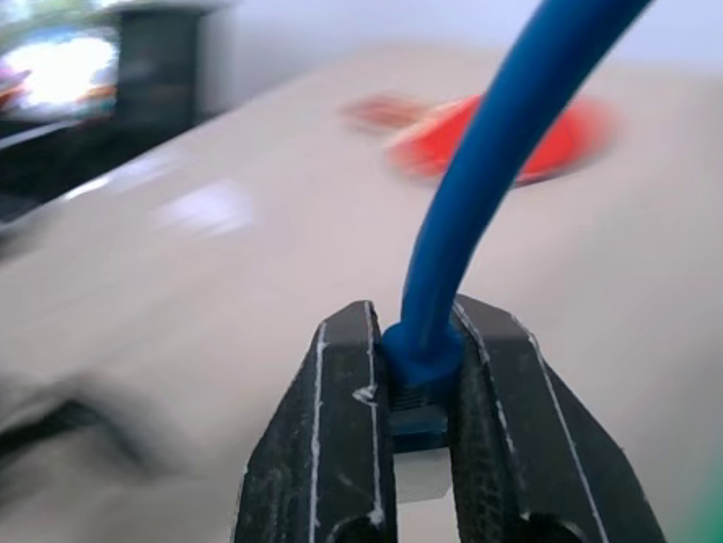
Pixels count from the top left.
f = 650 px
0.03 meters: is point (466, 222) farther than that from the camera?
Yep.
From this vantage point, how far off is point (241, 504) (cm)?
6.4 centimeters.
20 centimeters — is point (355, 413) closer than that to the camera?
Yep.
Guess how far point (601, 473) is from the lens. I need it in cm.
6.4 centimeters.
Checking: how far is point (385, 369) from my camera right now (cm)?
8.3 centimeters.
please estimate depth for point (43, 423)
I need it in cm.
25.6 centimeters.
